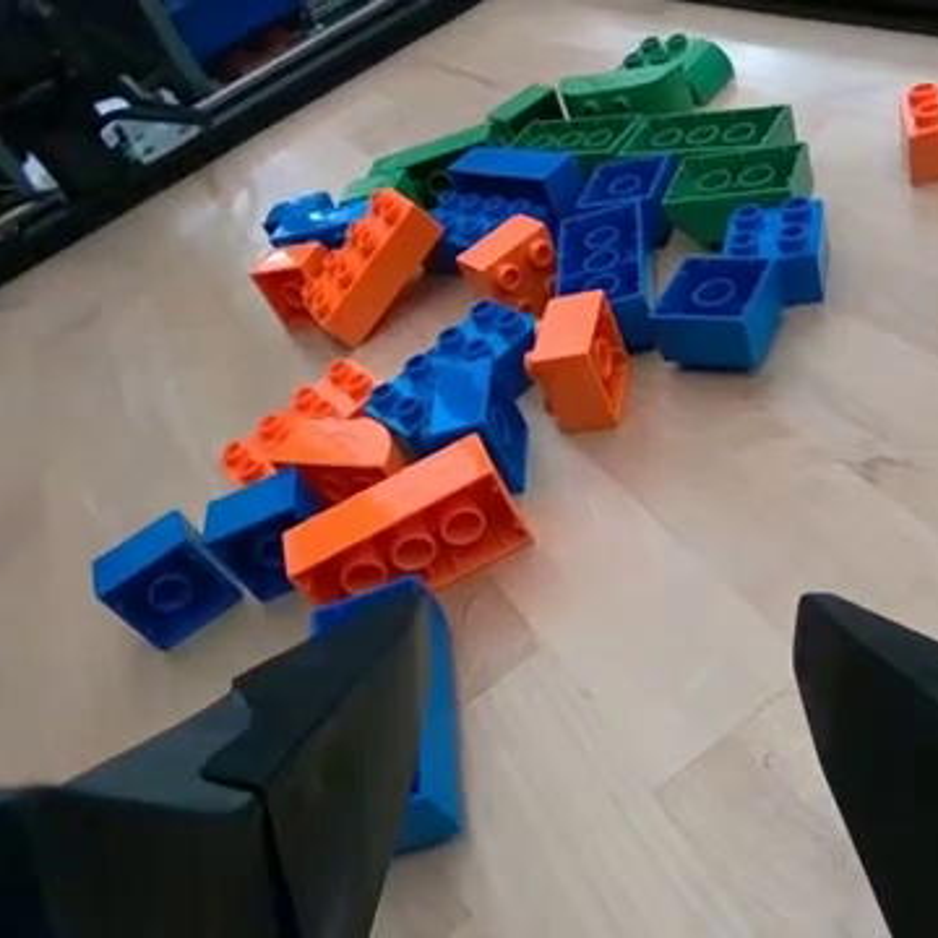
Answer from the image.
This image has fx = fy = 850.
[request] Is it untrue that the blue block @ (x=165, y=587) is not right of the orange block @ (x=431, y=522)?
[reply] no
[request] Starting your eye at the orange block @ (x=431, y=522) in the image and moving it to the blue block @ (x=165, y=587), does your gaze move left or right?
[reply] left
